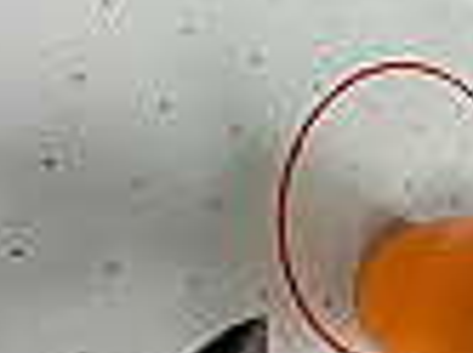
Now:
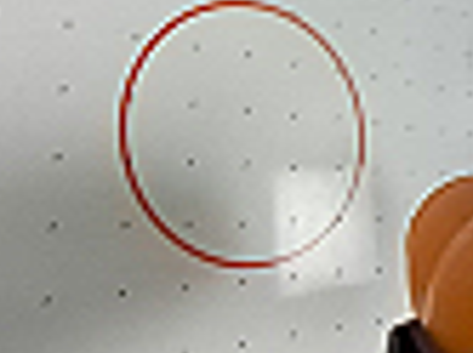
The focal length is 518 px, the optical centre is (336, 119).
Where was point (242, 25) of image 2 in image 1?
[421, 91]
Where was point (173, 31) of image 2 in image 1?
[352, 87]
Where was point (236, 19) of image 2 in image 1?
[416, 84]
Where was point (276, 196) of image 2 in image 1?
hidden
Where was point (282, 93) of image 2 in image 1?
[445, 174]
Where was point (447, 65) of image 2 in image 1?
out of view
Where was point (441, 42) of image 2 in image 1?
out of view
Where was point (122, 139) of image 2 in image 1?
[282, 195]
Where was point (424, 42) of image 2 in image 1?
out of view
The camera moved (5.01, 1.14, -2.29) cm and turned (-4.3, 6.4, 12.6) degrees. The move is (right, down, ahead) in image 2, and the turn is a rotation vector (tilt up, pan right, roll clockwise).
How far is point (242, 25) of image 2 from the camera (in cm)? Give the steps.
Same point in image 1: (421, 91)
Lens distortion: small
Corrected for the turn = (421, 91) rotated by (4.3, -6.4, -12.6) degrees = (351, 41)
Parallax in x = 351 - 242 = 109 px
Pixels from centre = 351 - 336 = 15 px
Depth = (focal length · move right - pixels from centre · move ahead) / parallax = (518 · 5.01 - 15 · (-2.29)) / 109 = (2595.18 - (-34.35)) / 109 = 2629.53 / 109 = 24.1 cm
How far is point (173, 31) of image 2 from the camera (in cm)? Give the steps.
Same point in image 1: (352, 87)
Lens distortion: small
Corrected for the turn = (352, 87) rotated by (4.3, -6.4, -12.6) degrees = (283, 51)
Parallax in x = 283 - 173 = 110 px
Pixels from centre = 283 - 336 = -53 px
Depth = (focal length · move right - pixels from centre · move ahead) / parallax = (518 · 5.01 - (-53) · (-2.29)) / 110 = (2595.18 - 121.37) / 110 = 2473.81 / 110 = 22.5 cm
